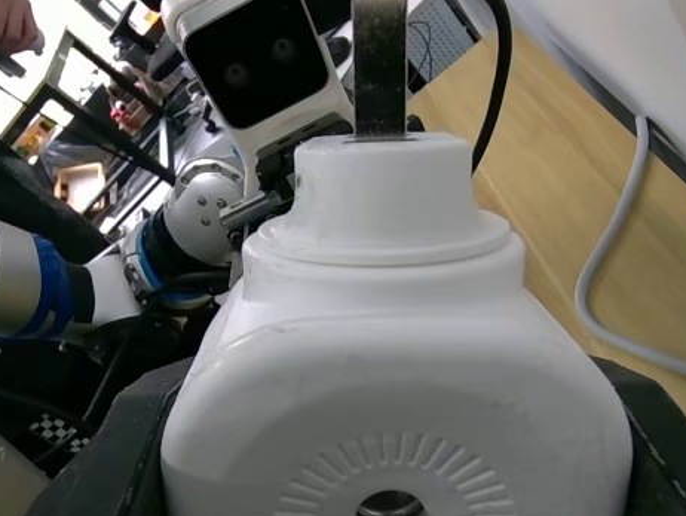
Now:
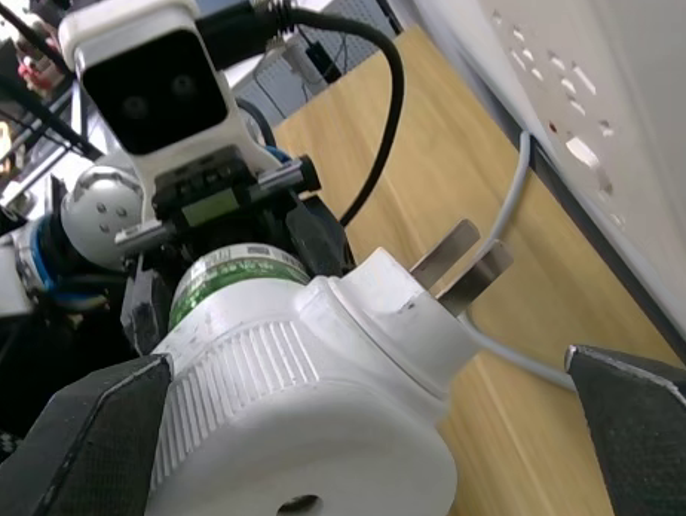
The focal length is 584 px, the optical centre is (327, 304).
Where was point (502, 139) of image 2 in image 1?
[615, 124]
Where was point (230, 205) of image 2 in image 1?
hidden
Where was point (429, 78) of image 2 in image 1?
[525, 71]
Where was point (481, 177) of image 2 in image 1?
[593, 166]
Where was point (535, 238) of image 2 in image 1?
[662, 225]
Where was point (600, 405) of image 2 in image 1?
on the gripper
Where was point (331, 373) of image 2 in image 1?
moved
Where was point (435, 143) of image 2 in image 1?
[537, 136]
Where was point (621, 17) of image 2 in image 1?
out of view
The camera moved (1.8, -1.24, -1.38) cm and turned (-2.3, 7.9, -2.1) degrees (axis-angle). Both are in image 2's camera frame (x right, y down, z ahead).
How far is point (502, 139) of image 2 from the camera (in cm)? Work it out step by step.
Match in image 1: (615, 124)
Lens distortion: small
With the camera's turn undone = (615, 124) rotated by (2.3, -7.9, 2.1) degrees = (530, 118)
Shift in x = 530 - 502 = 28 px
Pixels from centre = 530 - 327 = 203 px
Depth = (focal length * move right - pixels from centre * move ahead) / shift = (584 * 1.8 - 203 * (-1.38)) / 28 = (1051.2 - (-280.14)) / 28 = 1331.34 / 28 = 47.5 cm
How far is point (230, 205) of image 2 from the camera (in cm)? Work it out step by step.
Match in image 1: hidden, so can't triangulate
Estimated depth: about 20.6 cm
